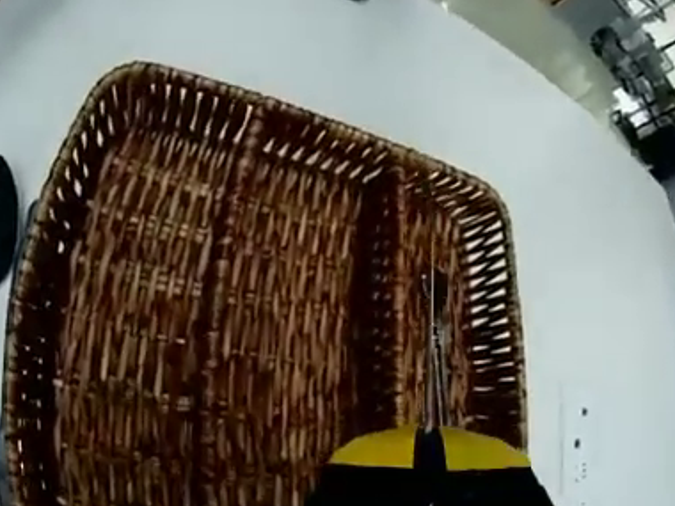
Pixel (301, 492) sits 16.1 centimeters from the camera.
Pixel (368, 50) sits 30.0 centimeters from the camera.
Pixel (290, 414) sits 17.6 centimeters from the camera.
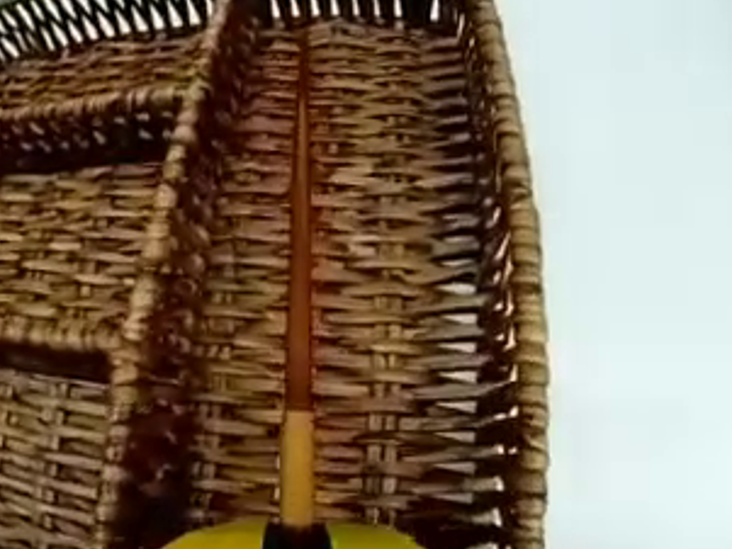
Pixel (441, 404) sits 15.2 centimeters from the camera.
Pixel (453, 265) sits 16.9 centimeters from the camera.
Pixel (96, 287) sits 16.9 centimeters from the camera.
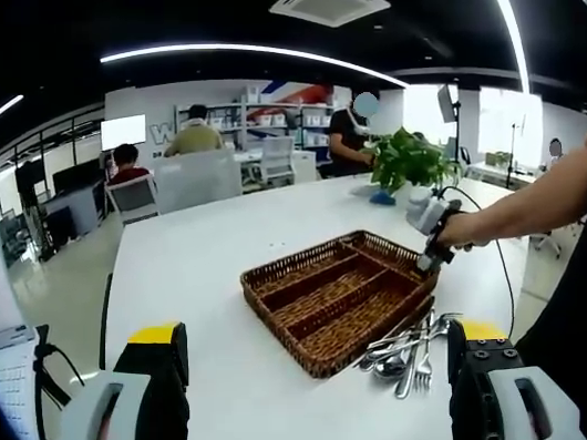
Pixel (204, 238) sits 70.8 centimeters from the camera.
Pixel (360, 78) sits 551.4 centimeters from the camera.
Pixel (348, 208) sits 92.0 centimeters from the camera.
